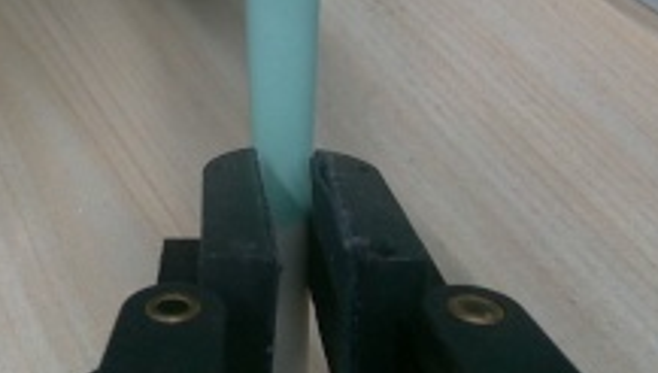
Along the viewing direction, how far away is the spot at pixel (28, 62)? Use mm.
The depth is 153 millimetres.
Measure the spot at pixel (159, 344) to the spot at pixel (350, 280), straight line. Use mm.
22 millimetres or so.
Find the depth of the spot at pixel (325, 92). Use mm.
It's 150 millimetres away.
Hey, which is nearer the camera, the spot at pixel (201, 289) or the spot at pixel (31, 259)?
the spot at pixel (201, 289)
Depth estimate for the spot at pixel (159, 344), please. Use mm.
Roughly 62 millimetres from the viewpoint.
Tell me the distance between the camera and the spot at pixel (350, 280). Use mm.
I'd estimate 74 millimetres.
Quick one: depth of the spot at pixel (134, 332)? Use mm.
Looks like 64 millimetres.
